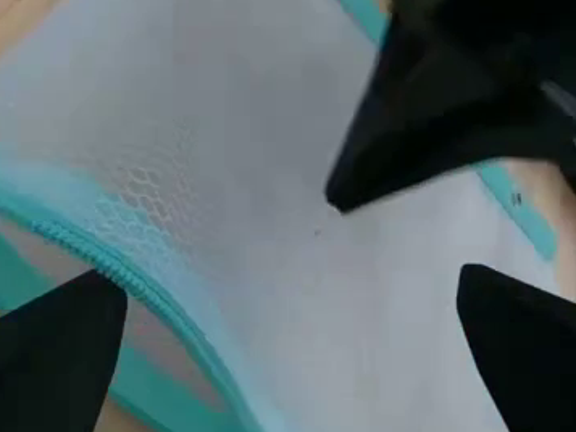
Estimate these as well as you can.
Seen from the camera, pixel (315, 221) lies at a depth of 0.218 meters.
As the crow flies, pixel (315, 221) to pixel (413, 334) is 0.078 meters.
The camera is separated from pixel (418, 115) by 0.176 meters.
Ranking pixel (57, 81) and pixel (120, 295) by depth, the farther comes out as pixel (57, 81).
